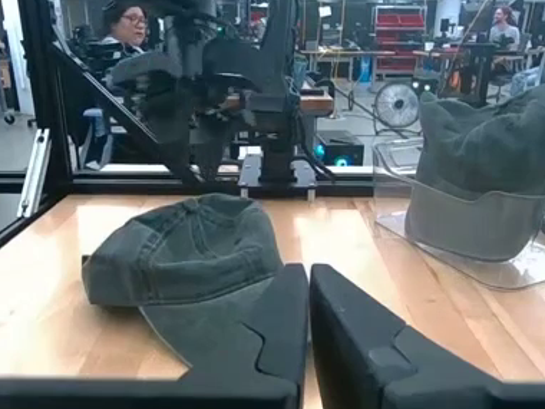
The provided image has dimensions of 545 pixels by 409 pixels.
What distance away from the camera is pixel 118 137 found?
0.840m

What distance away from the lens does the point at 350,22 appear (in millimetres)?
3673

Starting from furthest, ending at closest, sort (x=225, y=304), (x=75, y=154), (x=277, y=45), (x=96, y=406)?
1. (x=75, y=154)
2. (x=277, y=45)
3. (x=225, y=304)
4. (x=96, y=406)

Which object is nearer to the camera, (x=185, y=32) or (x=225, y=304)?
(x=225, y=304)

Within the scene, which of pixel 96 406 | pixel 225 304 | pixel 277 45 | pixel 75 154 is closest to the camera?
pixel 96 406

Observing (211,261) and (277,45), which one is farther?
(277,45)

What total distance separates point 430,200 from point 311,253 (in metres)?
0.158

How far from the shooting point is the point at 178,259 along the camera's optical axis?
1.426ft

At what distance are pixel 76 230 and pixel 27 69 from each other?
32.5 centimetres

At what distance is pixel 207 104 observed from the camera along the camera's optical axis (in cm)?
48.8

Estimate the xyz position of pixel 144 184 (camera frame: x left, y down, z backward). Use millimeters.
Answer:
(223, -35, -808)

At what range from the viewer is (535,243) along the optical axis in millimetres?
563

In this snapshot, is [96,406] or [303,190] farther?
[303,190]

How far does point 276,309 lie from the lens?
81 mm

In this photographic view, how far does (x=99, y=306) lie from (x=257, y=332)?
17.11 inches

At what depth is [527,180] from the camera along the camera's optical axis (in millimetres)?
503

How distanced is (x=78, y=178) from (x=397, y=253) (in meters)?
0.560

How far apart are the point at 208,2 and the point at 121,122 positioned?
35.4 cm

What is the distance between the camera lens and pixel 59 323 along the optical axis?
1.430 feet

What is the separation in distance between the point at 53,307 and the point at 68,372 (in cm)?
11.2

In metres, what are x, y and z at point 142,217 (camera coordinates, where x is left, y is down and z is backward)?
(0.128, 0.013, -0.460)

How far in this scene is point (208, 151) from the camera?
0.504 m

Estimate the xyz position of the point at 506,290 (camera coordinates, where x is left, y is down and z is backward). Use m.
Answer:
(-0.255, 0.094, -0.509)
